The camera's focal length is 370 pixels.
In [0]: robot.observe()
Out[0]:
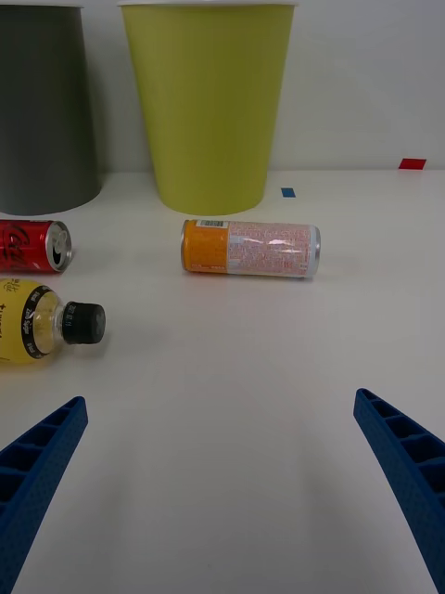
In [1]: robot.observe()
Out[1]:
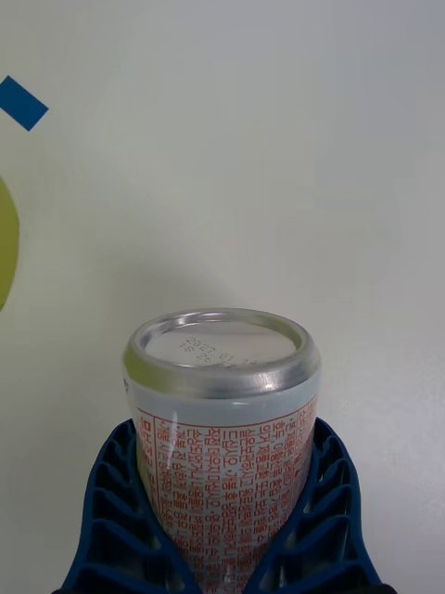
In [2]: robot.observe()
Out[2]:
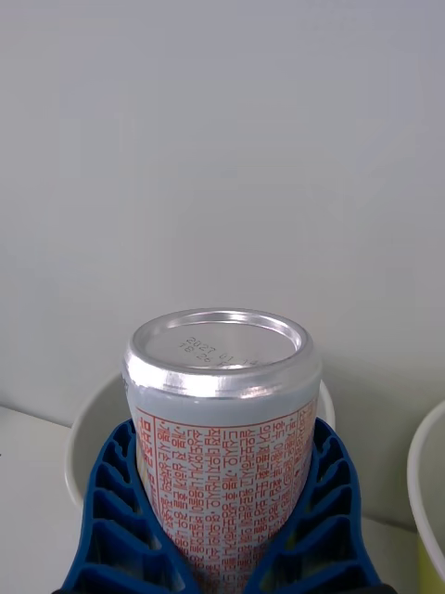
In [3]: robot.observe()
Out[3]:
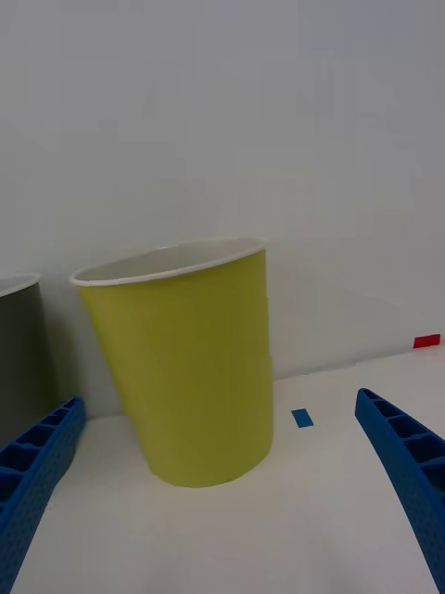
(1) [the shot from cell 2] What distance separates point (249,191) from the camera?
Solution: Point (249,191) sits about 10.8 inches away.
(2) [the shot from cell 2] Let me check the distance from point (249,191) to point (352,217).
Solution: approx 3.1 inches
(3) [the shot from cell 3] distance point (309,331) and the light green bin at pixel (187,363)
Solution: 10.9 inches or so.
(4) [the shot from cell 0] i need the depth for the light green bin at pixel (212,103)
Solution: Looks like 15.9 inches.
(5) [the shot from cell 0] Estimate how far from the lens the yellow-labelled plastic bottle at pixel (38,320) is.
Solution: Roughly 10.1 inches from the viewpoint.
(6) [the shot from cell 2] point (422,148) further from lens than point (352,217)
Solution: No
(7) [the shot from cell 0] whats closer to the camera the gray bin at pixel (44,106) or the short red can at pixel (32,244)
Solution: Looks like the short red can.
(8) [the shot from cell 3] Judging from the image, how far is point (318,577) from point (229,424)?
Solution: My estimate is 5.5 inches.
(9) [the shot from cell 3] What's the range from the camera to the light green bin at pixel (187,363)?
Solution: The depth is 12.9 inches.
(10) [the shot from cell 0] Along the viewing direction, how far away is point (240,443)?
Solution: Looks like 9.1 inches.
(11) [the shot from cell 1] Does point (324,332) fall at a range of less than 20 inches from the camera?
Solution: Yes
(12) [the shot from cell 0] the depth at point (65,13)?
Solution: Around 16.1 inches.
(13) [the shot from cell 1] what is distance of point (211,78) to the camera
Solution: That's 8.6 inches.
